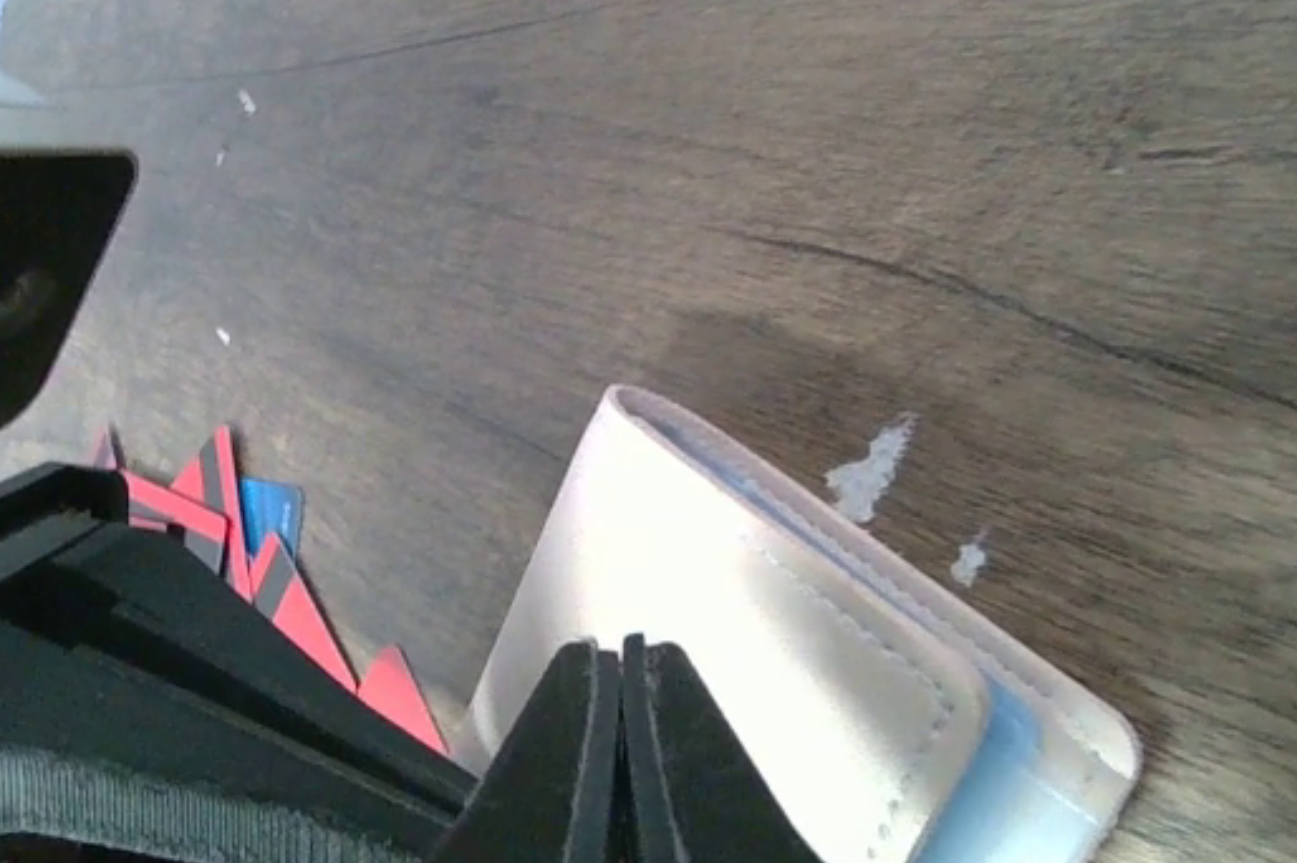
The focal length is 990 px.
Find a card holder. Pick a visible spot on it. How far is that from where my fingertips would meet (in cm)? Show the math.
Where the fingertips would meet: pixel (619, 701), depth ≈ 9.5 cm
Card holder: pixel (942, 763), depth ≈ 9.4 cm
Ahead = object depth − fingertip depth = 9.4 − 9.5 = -0.1 cm
Right of the fingertips ≈ 3.1 cm
Down from the fingertips ≈ 0.6 cm
Total distance = √(ahead² + right² + down²) = √((-0.1)² + 3.1² + 0.6²) = 3.2 cm
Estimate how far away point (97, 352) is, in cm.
35.9
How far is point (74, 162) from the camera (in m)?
0.115
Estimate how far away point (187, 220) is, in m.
0.314
